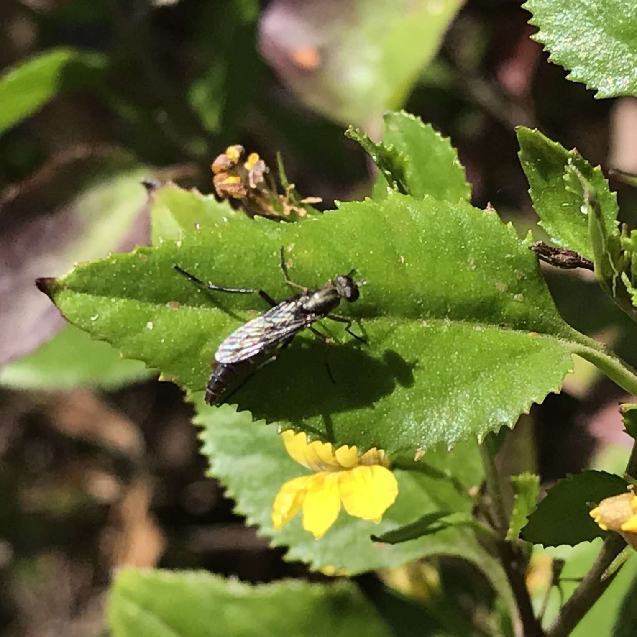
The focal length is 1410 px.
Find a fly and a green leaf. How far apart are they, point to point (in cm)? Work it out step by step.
Fly: pixel (273, 326), depth ≈ 10.9 cm
Green leaf: pixel (403, 314), depth ≈ 10.8 cm
Gap in the image plane ≈ 1.0 cm
Depth gap = 10.9 - 10.8 = 0.1 cm
Distance = sqrt(gap in the image plane^2 + depth gap^2) = sqrt(1.0^2 + 0.1^2) = 1.0 cm
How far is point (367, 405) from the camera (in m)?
0.107
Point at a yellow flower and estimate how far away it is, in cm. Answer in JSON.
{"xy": [333, 484], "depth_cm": 11.6}
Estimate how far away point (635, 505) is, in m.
0.098
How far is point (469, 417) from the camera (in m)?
0.106
